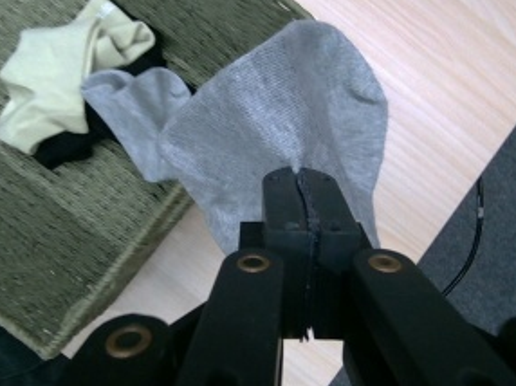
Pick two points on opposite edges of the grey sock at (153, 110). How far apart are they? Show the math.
Physical size ~ 6.5 cm
Edges: (118, 137), (184, 87)
Size in the image = sqrt((184 - 118)**2 + (137 - 87)**2) = 83 px
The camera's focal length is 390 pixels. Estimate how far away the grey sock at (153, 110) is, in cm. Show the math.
Distance from the camera = focal length * physical size / size in the image = 390 * 6.5 / 83 = 30.5 cm
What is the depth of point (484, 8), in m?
0.373
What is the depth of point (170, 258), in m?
0.348
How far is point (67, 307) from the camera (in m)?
0.283
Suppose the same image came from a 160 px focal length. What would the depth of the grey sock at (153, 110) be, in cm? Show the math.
Distance from the camera = focal length * physical size / size in the image = 160 * 6.5 / 83 = 12.5 cm
